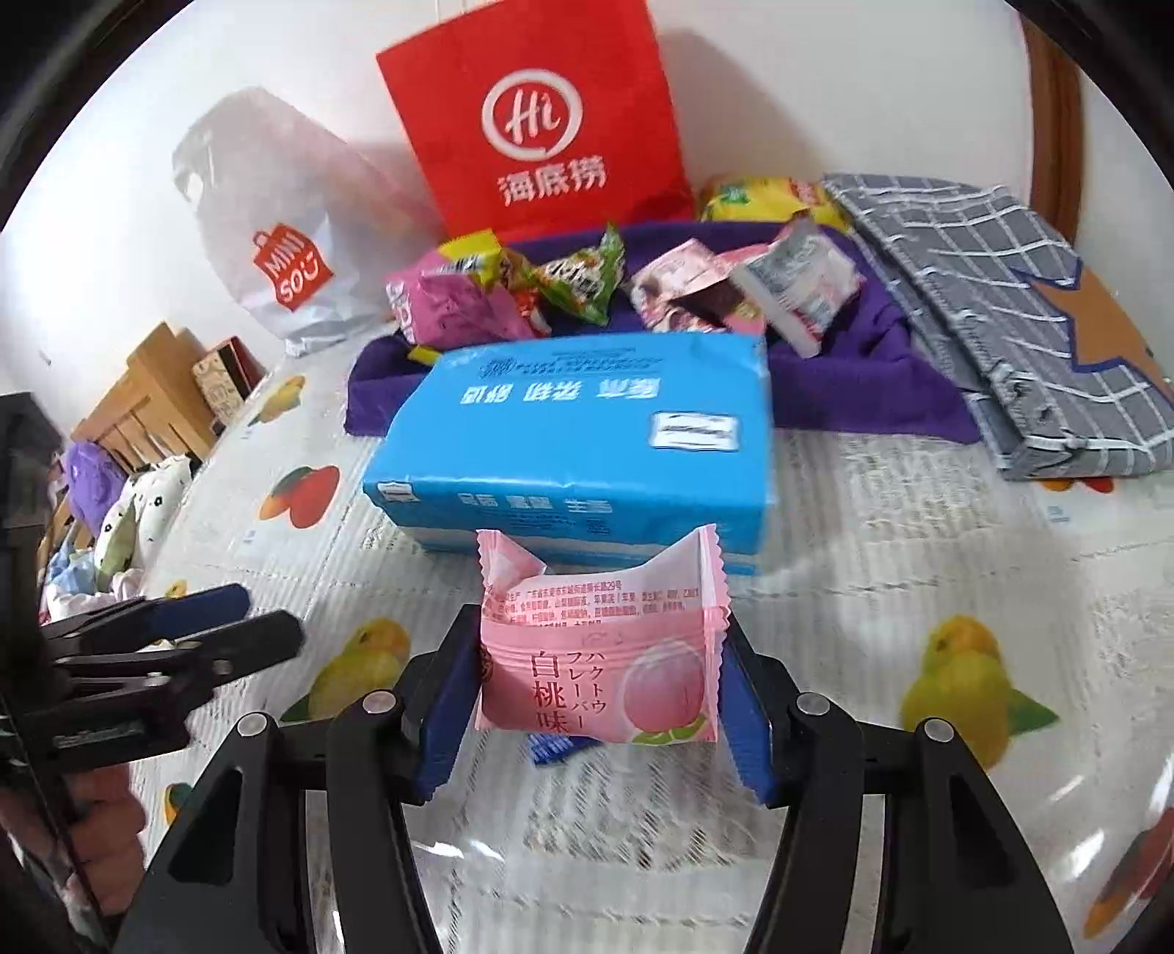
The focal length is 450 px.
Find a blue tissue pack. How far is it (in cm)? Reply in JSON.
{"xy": [593, 448], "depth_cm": 14.5}
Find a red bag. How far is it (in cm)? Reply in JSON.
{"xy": [536, 127], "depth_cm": 27.3}
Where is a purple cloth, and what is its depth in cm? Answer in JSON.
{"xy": [866, 385], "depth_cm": 17.7}
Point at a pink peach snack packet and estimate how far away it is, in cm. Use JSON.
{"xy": [617, 654], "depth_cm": 9.2}
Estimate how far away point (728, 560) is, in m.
0.152
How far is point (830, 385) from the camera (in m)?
0.182
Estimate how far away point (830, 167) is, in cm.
33.8
